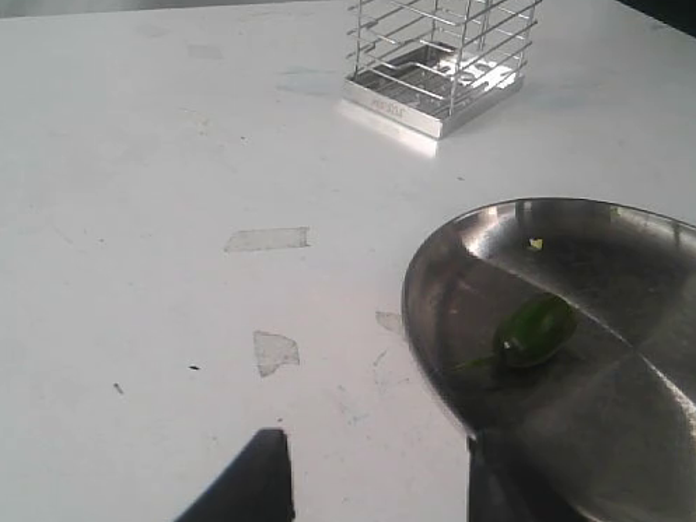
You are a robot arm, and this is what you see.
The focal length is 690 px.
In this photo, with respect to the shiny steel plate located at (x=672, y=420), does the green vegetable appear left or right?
Left.
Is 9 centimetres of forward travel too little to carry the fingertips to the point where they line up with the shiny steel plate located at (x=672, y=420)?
Yes.
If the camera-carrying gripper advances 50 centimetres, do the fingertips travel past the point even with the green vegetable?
Yes.
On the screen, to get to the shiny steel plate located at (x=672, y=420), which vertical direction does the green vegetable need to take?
Down.
